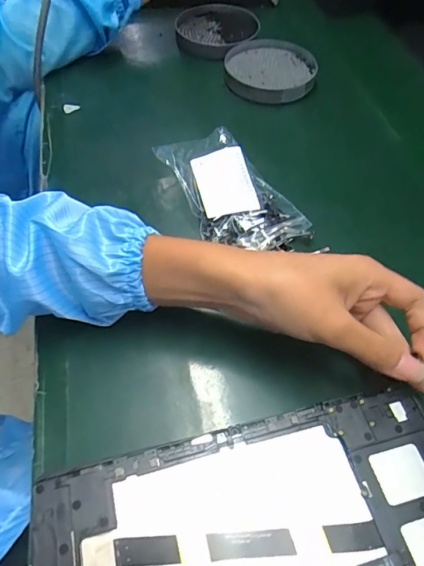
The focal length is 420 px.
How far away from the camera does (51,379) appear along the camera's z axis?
0.983 feet

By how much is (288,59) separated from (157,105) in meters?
0.181

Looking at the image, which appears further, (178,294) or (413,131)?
(413,131)

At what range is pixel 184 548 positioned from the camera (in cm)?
22.2

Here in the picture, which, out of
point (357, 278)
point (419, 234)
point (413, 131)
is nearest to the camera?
point (357, 278)

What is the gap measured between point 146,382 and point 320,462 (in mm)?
129

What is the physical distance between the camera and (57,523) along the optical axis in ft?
0.740

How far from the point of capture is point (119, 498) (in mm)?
236

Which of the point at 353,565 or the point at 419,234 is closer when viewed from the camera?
the point at 353,565

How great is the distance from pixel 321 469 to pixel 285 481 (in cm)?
2.3

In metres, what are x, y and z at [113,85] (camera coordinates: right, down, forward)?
(-0.129, -0.258, 0.545)

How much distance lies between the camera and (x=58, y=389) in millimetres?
297

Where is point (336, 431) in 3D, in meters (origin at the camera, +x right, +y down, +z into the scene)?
(0.077, 0.092, 0.258)

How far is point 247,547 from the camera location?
0.731 ft

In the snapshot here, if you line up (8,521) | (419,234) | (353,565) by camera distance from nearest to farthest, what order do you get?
(353,565) → (8,521) → (419,234)

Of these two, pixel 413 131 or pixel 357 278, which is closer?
pixel 357 278

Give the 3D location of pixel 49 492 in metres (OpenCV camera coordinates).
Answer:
(-0.091, 0.117, 0.234)

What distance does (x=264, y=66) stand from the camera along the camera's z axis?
53.3 cm

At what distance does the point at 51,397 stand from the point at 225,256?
15.8 centimetres

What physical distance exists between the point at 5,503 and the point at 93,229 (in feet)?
0.803

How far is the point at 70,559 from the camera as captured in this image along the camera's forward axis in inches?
8.55

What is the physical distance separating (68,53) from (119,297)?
15.88 inches

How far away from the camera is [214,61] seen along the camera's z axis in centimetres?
54.5
